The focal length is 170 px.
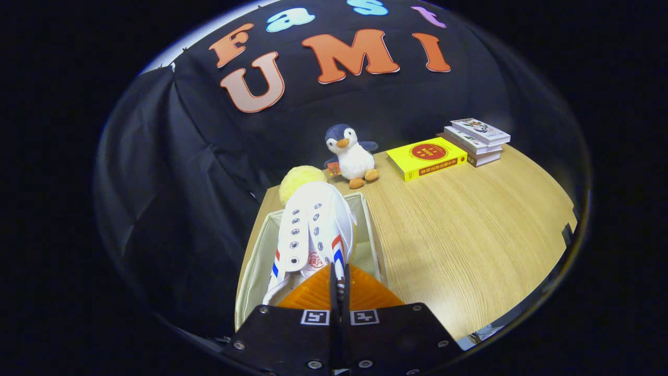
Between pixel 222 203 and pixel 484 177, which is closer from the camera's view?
pixel 484 177

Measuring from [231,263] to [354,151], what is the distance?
0.93m

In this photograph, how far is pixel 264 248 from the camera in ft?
0.92

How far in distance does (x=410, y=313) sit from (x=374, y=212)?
38.2 centimetres

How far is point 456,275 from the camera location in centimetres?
22.9

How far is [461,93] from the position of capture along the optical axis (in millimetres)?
549

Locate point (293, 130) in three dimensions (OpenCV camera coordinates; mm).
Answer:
(-215, -335, 712)

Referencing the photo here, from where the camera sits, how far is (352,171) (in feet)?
1.72

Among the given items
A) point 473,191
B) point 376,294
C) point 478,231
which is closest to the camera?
point 376,294

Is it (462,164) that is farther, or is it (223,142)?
(223,142)

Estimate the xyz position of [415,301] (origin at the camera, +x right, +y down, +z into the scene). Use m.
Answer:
(0.132, 0.214, 0.222)

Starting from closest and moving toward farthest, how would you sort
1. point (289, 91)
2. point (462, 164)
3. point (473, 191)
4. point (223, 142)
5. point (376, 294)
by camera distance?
1. point (376, 294)
2. point (473, 191)
3. point (462, 164)
4. point (289, 91)
5. point (223, 142)

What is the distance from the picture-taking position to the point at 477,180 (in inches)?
15.91

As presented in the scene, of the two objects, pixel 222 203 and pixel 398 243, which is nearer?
pixel 398 243

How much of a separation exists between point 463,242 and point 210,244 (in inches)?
40.89

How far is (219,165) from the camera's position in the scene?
0.76 metres

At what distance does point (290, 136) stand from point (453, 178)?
0.69m

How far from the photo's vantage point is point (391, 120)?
67.7cm

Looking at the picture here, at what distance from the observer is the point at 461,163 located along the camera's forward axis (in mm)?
483

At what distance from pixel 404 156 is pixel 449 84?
56.2 cm

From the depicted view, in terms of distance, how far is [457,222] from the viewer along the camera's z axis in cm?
32.8

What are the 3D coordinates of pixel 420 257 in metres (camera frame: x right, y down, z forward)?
(0.161, 0.143, 0.297)

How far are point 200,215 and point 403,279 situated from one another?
918 millimetres
